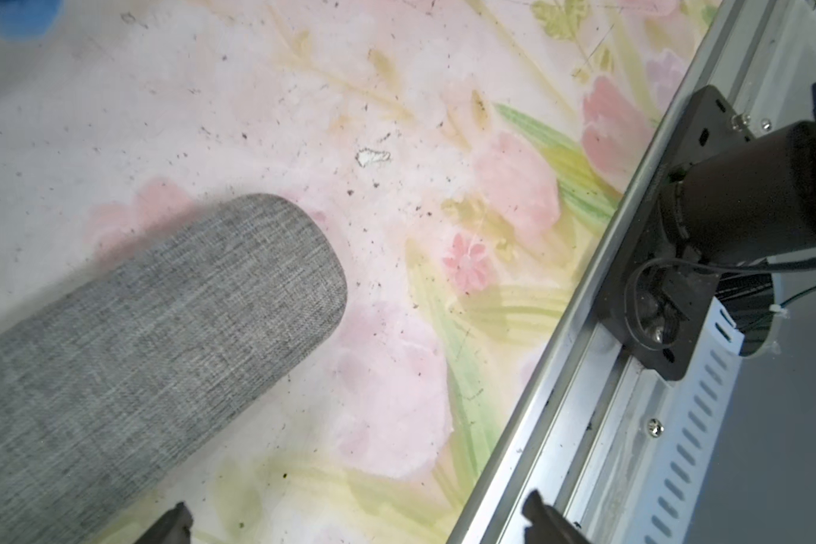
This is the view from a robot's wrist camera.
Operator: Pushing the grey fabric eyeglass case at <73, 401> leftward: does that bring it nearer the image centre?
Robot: No.
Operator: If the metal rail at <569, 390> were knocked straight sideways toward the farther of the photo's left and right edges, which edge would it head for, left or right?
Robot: Left.
